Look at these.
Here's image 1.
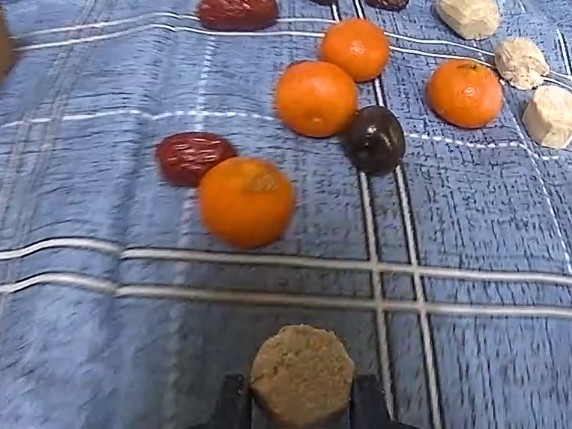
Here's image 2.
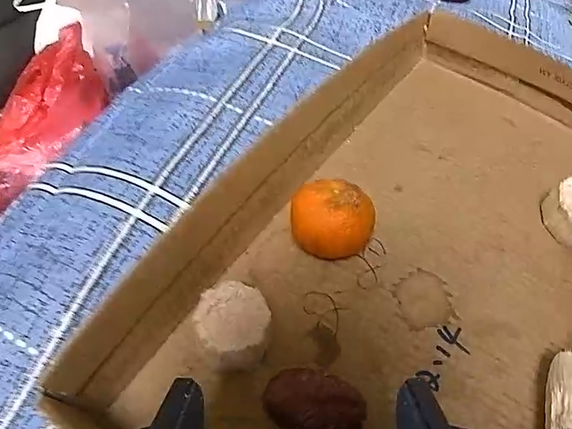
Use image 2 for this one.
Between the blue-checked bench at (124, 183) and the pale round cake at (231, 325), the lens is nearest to the pale round cake.
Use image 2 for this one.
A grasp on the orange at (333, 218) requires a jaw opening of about 1.3 inches.
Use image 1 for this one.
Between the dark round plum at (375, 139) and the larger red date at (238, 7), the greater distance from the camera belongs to the larger red date.
